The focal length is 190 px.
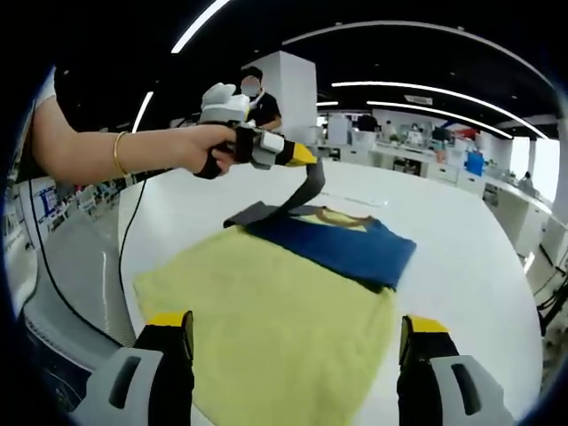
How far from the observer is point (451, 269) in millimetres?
225

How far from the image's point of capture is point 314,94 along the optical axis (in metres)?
3.033

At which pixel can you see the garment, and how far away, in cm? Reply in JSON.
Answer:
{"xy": [333, 241], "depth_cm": 32.1}

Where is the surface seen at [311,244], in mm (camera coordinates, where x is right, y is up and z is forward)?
(32, -28, 320)

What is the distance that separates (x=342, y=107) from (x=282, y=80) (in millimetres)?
3520

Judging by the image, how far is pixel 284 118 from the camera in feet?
8.713

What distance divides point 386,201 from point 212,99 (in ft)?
1.598

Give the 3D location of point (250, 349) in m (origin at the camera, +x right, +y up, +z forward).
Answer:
(-0.044, -0.125, 0.163)

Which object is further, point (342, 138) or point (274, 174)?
point (342, 138)

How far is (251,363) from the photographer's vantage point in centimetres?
14.8

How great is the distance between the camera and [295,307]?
21.0 cm

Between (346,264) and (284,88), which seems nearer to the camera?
(346,264)

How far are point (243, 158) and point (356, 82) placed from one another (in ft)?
18.508

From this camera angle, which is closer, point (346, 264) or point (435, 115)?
point (346, 264)

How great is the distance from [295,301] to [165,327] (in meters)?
0.168

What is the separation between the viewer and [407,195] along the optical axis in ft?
1.745

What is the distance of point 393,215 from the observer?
0.405 m

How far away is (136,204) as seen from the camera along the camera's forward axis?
65.8cm

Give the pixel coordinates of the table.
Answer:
(471, 248)

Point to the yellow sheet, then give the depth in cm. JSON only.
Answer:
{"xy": [275, 329], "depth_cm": 18.4}
